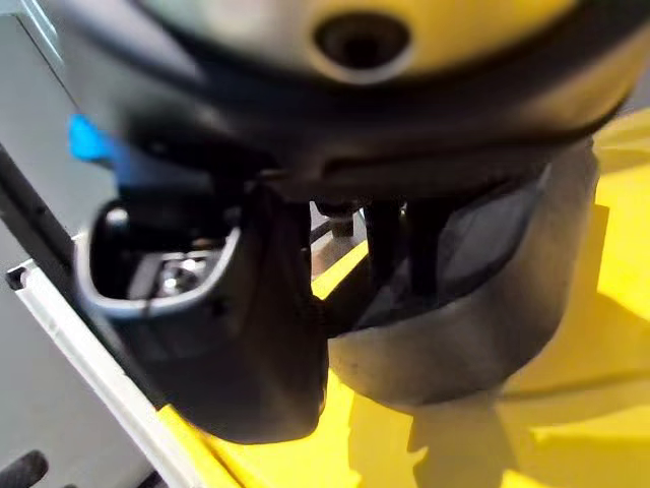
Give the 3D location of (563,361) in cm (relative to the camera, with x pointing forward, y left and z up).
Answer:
(10.8, -8.1, -3.9)

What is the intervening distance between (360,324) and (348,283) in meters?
0.026

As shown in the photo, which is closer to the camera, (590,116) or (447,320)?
(590,116)

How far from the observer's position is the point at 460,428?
0.341 ft

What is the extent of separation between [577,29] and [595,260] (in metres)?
0.137

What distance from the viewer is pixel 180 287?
1.92 inches

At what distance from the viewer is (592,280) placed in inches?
5.19

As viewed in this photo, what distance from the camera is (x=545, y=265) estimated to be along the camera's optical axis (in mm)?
97

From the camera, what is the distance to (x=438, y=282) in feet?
0.318

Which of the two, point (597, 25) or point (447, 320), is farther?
point (447, 320)

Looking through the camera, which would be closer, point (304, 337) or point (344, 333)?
point (304, 337)

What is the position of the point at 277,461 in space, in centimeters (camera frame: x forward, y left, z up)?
(12.6, 2.2, -8.7)

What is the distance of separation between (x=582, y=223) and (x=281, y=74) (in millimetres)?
117

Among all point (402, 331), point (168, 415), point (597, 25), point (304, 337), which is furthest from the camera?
point (168, 415)

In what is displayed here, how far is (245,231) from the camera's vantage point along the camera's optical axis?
0.054m

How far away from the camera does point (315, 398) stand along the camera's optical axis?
0.236 feet

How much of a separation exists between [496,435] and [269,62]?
0.118 metres

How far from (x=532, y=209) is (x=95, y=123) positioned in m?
0.105

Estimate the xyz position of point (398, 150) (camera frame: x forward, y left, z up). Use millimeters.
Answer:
(52, -11, 17)

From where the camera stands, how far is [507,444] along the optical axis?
94 mm

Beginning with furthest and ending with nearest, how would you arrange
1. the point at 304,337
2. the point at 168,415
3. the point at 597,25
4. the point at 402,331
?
1. the point at 168,415
2. the point at 402,331
3. the point at 304,337
4. the point at 597,25

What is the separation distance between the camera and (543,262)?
96mm
